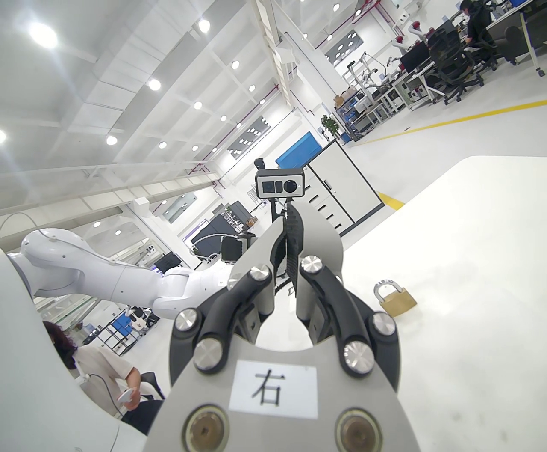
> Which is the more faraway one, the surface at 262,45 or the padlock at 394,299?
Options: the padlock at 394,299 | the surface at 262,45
the surface at 262,45
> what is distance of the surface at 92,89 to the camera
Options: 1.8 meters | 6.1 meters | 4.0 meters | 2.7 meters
2.7 meters
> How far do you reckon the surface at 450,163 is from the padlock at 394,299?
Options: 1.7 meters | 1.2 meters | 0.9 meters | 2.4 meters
2.4 meters
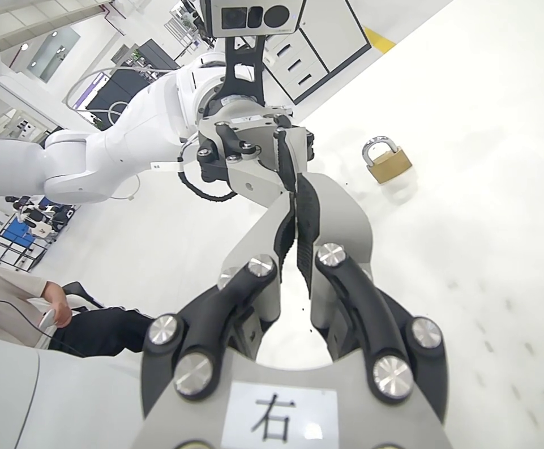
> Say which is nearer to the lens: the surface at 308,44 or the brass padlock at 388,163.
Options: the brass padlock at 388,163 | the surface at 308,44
the brass padlock at 388,163
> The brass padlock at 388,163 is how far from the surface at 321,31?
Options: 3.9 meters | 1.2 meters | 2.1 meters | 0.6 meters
2.1 meters
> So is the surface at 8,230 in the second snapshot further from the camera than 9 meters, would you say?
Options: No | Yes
No
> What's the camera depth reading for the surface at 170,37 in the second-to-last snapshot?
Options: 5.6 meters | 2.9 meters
2.9 meters
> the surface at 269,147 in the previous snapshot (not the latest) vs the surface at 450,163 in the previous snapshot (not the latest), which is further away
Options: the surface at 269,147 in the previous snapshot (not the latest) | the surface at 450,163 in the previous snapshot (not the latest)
the surface at 269,147 in the previous snapshot (not the latest)
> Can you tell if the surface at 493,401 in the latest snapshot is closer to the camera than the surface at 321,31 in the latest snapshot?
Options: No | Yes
Yes
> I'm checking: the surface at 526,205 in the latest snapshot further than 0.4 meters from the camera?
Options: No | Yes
No
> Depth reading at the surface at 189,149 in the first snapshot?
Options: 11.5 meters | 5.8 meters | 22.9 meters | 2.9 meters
5.8 meters
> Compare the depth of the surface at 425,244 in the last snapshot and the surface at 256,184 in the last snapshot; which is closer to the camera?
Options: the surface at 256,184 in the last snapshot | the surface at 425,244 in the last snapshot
the surface at 256,184 in the last snapshot
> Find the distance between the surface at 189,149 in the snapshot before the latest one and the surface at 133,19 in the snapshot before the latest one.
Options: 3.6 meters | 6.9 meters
3.6 meters
